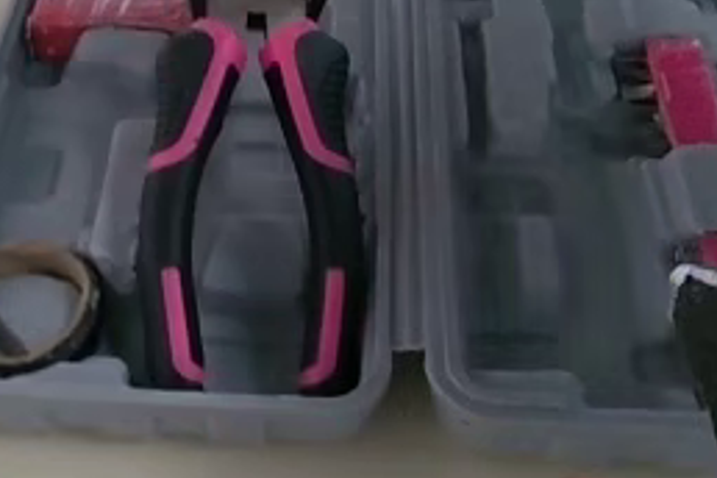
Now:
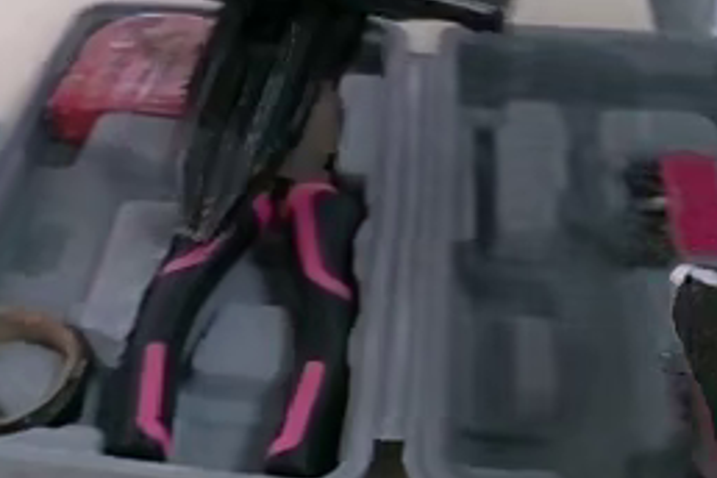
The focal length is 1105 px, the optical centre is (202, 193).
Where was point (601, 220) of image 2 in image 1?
[592, 112]
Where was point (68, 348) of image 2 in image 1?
[80, 279]
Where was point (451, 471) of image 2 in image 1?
[470, 377]
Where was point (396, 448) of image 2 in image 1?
[415, 359]
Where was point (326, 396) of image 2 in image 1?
[346, 315]
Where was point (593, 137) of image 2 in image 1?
[577, 26]
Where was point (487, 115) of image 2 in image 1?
[471, 8]
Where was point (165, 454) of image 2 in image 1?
[191, 383]
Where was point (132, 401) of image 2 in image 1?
[151, 330]
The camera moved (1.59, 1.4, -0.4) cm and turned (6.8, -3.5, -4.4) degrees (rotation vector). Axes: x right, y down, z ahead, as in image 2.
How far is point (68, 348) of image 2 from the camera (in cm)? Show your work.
Same point in image 1: (80, 279)
Lens distortion: small
Corrected for the turn = (80, 279) rotated by (-6.8, 3.5, 4.4) degrees = (135, 405)
Disparity in x = 135 - 68 = 67 px
Pixels from centre = 135 - 202 = -67 px
Depth = (focal length × move right - pixels from centre × move ahead) / disparity = (1105 × 1.59 - (-67) × (-0.4)) / 67 = (1756.95 - 26.8) / 67 = 1730.15 / 67 = 25.8 cm
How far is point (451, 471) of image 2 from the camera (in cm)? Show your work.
Same point in image 1: (470, 377)
Lens distortion: small
Corrected for the turn = (470, 377) rotated by (-6.8, 3.5, 4.4) degrees = (531, 543)
Disparity in x = 531 - 451 = 80 px
Pixels from centre = 531 - 202 = 329 px
Depth = (focal length × move right - pixels from centre × move ahead) / disparity = (1105 × 1.59 - 329 × (-0.4)) / 80 = (1756.95 - (-131.6)) / 80 = 1888.55 / 80 = 23.6 cm
